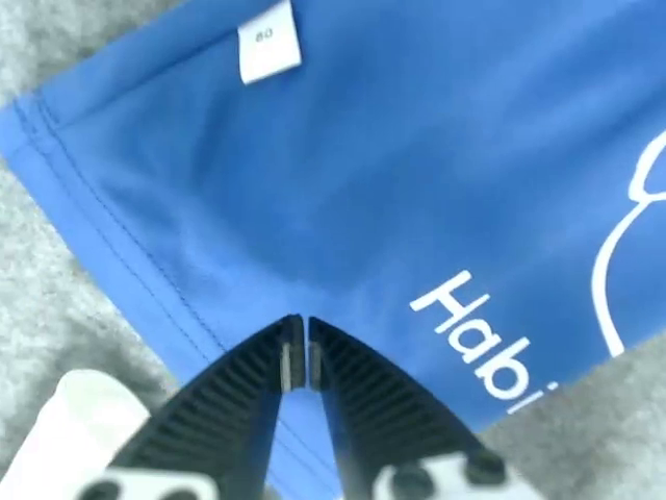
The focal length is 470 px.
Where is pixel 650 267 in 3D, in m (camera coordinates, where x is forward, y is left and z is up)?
(0.139, -0.094, -0.005)

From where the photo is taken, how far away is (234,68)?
12.1 cm

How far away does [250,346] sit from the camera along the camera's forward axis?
4.32 inches

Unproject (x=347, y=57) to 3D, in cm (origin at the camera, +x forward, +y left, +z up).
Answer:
(12.1, -0.4, 5.0)

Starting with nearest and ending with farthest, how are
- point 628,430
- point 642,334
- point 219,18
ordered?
point 219,18
point 642,334
point 628,430

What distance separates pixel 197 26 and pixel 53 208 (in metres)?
0.06

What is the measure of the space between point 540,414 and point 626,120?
0.336 feet

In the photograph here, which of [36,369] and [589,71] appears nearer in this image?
[589,71]

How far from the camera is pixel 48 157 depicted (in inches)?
4.85

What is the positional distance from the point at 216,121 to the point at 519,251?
9.0 cm

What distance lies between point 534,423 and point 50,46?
193 millimetres

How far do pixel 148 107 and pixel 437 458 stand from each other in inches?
4.09

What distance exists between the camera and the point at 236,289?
13.5 centimetres

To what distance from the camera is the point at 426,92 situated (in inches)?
4.84

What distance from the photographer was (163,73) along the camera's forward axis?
0.12 metres

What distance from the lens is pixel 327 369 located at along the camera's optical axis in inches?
4.11

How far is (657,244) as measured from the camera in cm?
13.6

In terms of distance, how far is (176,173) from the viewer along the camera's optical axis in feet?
0.41

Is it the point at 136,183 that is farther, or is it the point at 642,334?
the point at 642,334

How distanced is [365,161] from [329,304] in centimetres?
4.2

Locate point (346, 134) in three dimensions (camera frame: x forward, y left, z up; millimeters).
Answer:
(123, -4, 30)

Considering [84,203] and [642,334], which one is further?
[642,334]

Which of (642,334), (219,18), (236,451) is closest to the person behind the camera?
(236,451)
